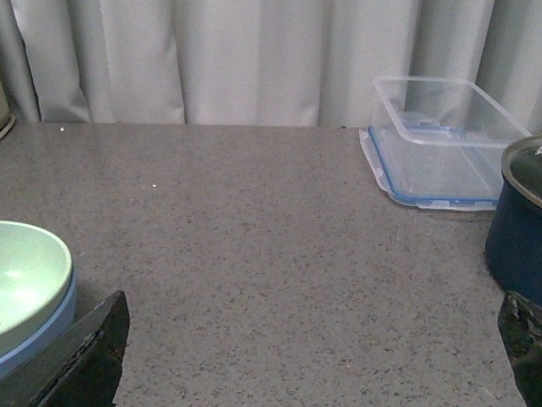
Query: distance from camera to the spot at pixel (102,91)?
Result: Around 65.5cm
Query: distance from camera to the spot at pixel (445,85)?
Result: Around 61.9cm
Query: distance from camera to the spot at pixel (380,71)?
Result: Around 62.2cm
